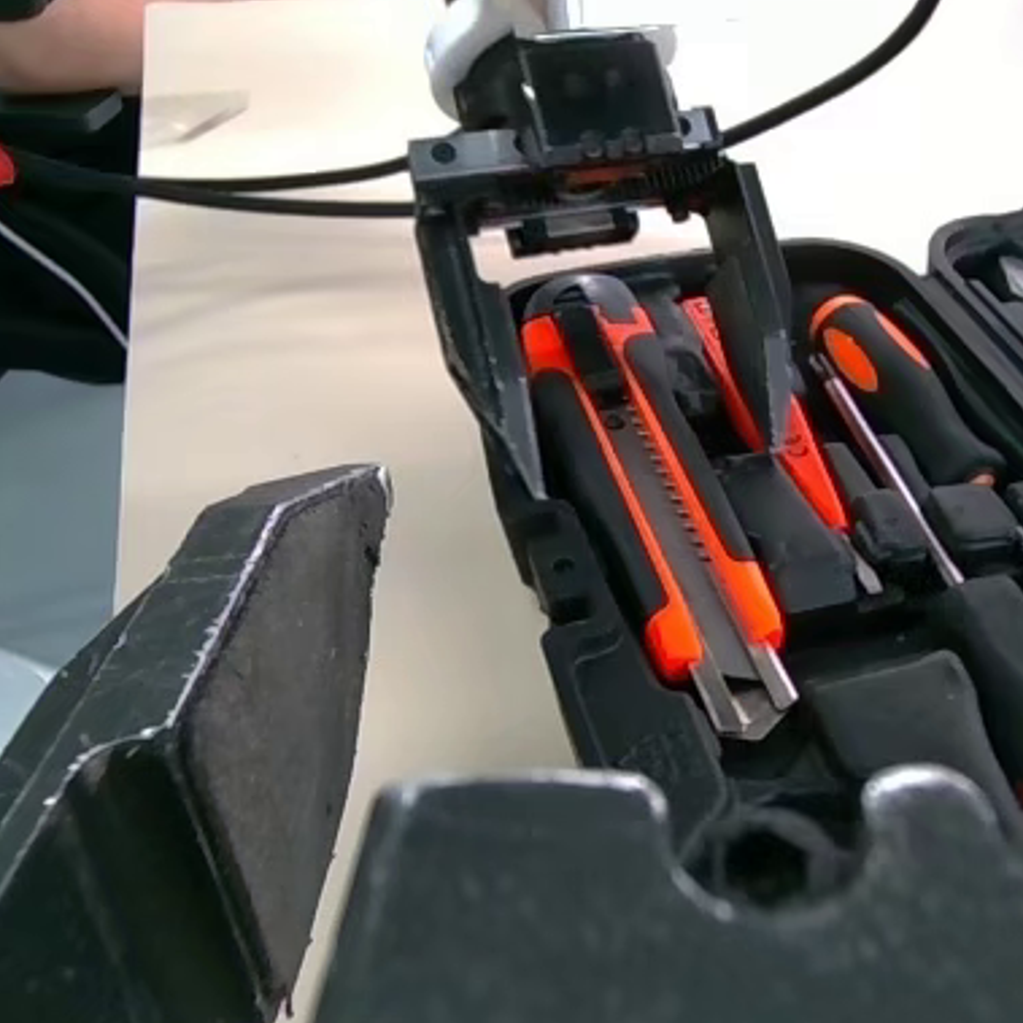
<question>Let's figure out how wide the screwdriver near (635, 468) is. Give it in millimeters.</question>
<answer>About 30 mm</answer>
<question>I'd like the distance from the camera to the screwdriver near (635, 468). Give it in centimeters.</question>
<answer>About 25.2 cm</answer>
